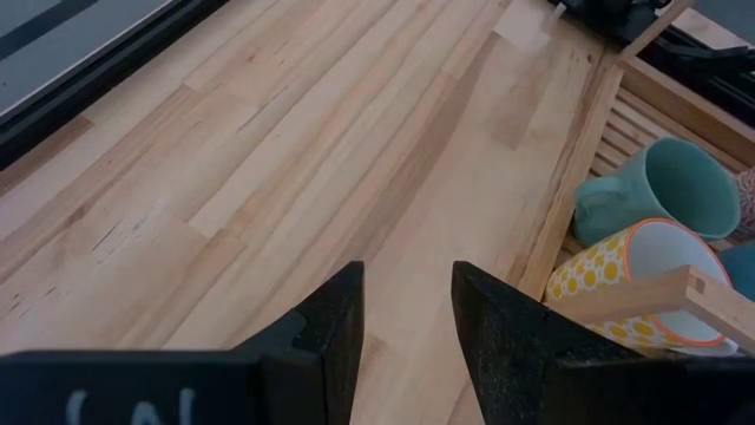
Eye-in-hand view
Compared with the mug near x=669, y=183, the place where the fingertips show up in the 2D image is lower.
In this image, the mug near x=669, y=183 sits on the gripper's right.
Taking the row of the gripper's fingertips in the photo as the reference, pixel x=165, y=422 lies below it.
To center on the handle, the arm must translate right.
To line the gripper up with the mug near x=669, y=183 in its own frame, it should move 25.1 cm right and 3.4 cm down.
